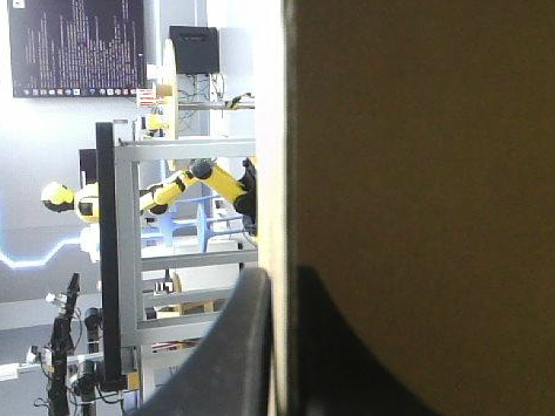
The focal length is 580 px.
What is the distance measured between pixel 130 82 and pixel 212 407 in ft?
18.677

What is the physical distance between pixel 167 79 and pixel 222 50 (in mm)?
1076

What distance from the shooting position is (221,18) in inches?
206.53

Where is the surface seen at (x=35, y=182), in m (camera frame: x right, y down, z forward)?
(-2.242, -0.245, 5.424)

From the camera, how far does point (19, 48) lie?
16.827 feet

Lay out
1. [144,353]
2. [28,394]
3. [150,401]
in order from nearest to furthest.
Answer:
[150,401] → [144,353] → [28,394]

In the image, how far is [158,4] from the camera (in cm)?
538.5

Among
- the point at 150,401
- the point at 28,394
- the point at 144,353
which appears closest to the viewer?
the point at 150,401

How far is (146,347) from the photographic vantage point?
1.616m

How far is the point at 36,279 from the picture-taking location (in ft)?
18.353

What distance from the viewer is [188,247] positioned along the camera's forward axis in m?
4.321

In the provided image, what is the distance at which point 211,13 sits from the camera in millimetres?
5434

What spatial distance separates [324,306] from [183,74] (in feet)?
18.154

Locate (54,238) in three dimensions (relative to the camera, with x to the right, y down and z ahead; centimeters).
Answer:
(-210.6, 28.2, 556.8)

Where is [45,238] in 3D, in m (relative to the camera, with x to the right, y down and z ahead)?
(-2.184, 0.280, 5.543)

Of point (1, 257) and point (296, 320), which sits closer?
point (296, 320)

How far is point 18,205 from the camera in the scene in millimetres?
5423

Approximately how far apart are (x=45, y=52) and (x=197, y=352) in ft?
18.728

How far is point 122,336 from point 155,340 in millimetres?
87

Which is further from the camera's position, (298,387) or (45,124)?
(45,124)

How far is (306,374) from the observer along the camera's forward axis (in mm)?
82

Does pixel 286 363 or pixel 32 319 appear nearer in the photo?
pixel 286 363

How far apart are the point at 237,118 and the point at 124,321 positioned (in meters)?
3.464
